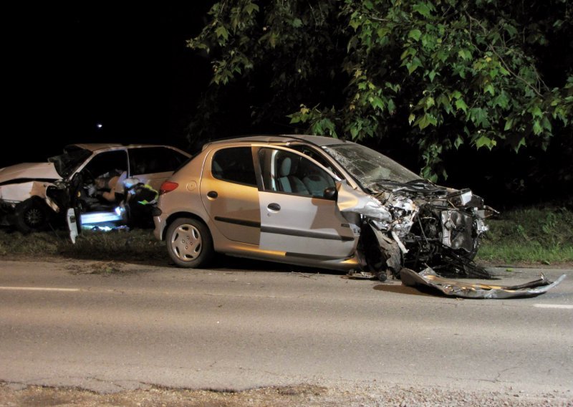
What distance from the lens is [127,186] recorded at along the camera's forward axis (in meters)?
12.8

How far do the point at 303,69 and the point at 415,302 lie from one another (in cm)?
650

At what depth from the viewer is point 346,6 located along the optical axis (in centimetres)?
1158

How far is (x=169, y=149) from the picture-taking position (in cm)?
1395

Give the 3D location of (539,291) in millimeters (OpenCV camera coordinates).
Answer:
(2645, 924, 7465)

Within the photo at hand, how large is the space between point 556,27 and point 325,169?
17.7 feet

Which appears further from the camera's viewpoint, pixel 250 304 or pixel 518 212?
pixel 518 212

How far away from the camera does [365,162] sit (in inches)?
364

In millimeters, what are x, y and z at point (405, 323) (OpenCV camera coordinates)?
(1093, 1106, 6586)

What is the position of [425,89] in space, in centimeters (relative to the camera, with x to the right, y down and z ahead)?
(211, -172, 1080)

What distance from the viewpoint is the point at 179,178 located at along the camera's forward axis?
9578mm

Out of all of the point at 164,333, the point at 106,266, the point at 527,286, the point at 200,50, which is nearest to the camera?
the point at 164,333

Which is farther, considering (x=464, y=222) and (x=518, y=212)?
(x=518, y=212)

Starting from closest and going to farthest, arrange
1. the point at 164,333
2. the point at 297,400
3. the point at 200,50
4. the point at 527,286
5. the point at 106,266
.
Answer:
the point at 297,400 < the point at 164,333 < the point at 527,286 < the point at 106,266 < the point at 200,50

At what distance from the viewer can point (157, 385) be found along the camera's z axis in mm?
5172

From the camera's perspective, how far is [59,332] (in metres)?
6.62

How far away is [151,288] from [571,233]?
264 inches

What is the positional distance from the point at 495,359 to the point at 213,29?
8664 millimetres

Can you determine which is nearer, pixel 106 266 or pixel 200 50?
pixel 106 266

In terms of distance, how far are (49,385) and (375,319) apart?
301 cm

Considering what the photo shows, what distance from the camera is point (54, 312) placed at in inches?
290

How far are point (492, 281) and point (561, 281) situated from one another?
2.64 ft

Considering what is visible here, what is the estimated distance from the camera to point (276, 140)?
9.22 metres
